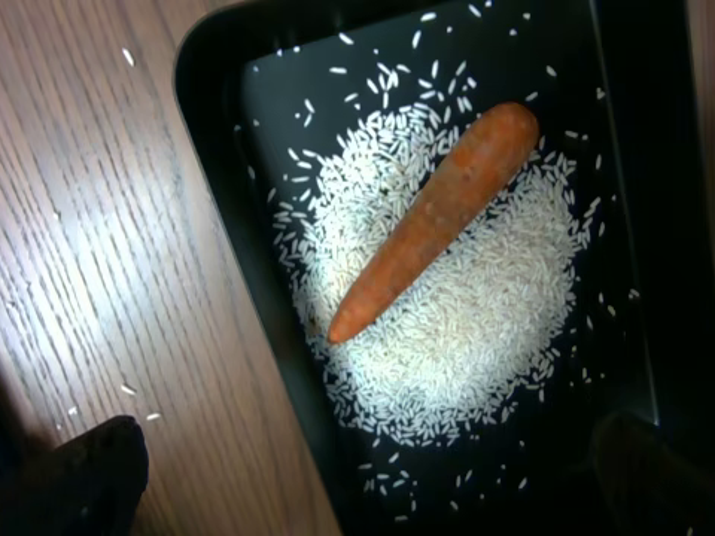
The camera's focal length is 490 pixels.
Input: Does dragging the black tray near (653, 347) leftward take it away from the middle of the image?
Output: no
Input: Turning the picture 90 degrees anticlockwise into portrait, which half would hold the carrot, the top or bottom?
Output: top
